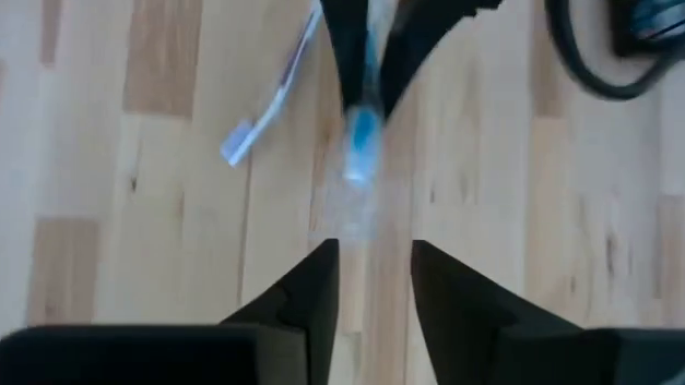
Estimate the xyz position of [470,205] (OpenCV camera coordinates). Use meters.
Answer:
(0.101, 0.010, 0.279)

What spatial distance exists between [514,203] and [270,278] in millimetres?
200

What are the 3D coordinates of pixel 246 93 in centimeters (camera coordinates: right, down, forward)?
(-7.0, -7.2, 25.6)

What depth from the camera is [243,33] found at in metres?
0.258

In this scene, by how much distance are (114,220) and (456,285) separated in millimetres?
240

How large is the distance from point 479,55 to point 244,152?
20.4 cm

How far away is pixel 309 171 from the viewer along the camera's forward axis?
260 mm

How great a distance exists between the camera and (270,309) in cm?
6.4

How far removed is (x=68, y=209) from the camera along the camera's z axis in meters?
0.232

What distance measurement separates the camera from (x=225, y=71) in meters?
0.254

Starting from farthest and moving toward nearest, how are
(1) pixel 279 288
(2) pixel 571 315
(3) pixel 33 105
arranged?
(2) pixel 571 315 → (3) pixel 33 105 → (1) pixel 279 288

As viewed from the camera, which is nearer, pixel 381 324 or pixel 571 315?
pixel 381 324

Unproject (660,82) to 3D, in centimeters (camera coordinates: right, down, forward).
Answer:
(28.6, -9.9, 31.7)

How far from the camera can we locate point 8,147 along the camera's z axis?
0.228 metres

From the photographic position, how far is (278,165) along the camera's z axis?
25.6 centimetres

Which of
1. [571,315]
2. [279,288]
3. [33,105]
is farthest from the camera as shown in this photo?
[571,315]

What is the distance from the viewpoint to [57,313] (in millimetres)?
227

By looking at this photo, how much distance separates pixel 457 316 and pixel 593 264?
0.295 m

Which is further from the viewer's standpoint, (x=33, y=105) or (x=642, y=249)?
(x=642, y=249)

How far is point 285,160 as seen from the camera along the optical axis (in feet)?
0.845

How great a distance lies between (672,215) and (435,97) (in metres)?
0.240

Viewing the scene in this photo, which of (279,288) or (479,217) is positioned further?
(479,217)

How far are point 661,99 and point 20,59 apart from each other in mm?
507
